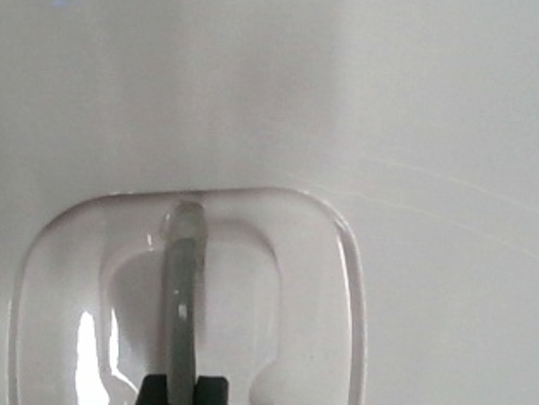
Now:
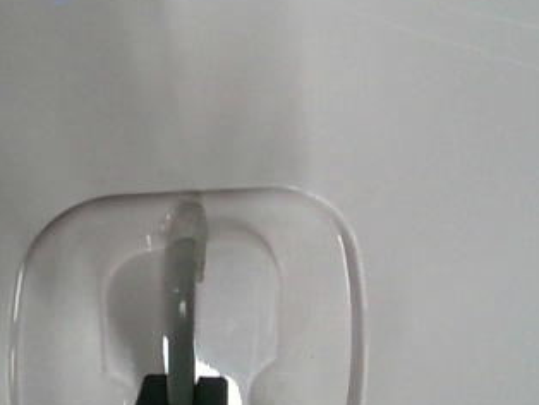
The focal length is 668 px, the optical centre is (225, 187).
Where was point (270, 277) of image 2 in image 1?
moved
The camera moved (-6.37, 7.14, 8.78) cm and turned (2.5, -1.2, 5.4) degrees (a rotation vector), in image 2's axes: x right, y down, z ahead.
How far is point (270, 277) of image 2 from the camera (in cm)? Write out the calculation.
Same point in image 1: it moved, so can't triangulate
Depth by eye ≈ 19.9 cm
